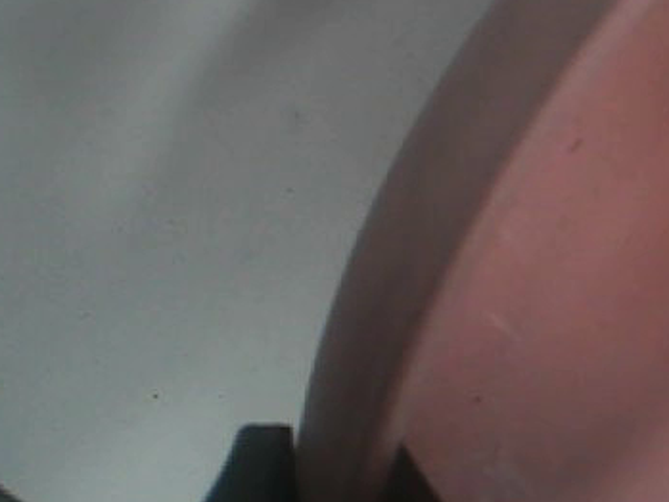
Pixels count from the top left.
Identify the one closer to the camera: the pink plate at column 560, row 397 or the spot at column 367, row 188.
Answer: pink plate at column 560, row 397
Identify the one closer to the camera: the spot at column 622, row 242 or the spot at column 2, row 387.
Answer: spot at column 622, row 242
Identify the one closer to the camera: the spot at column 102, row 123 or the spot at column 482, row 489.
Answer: spot at column 482, row 489
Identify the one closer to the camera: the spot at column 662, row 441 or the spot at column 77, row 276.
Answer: spot at column 662, row 441
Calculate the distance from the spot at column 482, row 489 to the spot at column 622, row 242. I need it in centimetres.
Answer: 3.5
